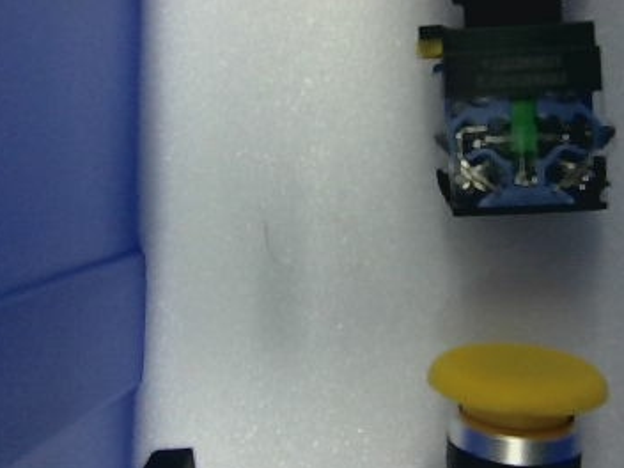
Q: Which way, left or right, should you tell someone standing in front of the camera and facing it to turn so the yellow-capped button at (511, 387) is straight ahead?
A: left
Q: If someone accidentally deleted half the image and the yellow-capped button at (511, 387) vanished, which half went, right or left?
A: right
